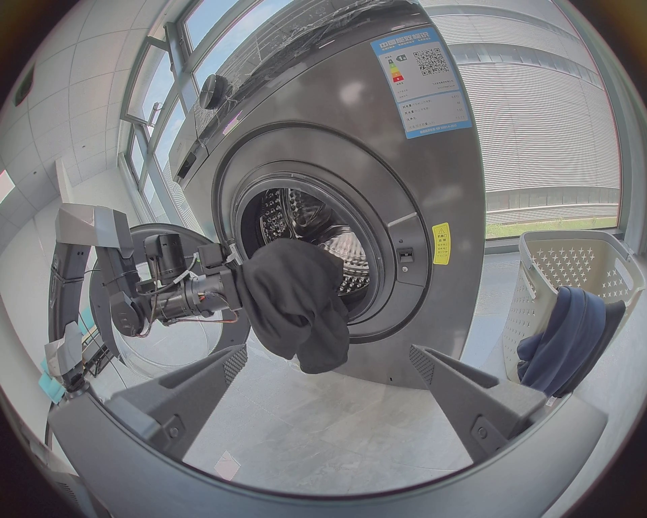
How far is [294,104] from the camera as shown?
163 millimetres

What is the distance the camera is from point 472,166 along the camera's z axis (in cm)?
12.5

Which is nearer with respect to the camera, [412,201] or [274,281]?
[412,201]

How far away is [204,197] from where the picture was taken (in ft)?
1.112

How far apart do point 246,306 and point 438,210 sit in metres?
0.252

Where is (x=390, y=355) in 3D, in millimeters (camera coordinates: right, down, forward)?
(150, 217, 349)

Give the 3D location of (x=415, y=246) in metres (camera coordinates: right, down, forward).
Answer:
(0.115, -0.016, 0.203)

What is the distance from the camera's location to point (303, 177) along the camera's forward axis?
21.8 cm

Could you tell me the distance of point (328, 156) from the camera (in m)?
0.192

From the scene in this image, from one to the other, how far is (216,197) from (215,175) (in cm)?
5.4

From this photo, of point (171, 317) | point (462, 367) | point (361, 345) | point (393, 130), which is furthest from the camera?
point (361, 345)

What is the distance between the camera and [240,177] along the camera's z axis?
0.274 metres

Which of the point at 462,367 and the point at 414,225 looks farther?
the point at 414,225

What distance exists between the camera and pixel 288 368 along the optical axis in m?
0.636

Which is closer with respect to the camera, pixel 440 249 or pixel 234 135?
pixel 440 249

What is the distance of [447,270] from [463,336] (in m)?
0.148

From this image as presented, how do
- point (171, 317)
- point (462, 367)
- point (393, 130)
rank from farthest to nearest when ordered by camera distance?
point (171, 317) > point (393, 130) > point (462, 367)

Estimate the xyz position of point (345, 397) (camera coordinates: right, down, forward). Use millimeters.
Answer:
(70, 445, 468)

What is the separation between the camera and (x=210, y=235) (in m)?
0.422

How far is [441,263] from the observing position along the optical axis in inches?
7.63

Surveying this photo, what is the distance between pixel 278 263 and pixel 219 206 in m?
0.247

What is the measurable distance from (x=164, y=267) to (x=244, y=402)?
661 mm

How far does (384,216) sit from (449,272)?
11.3 centimetres
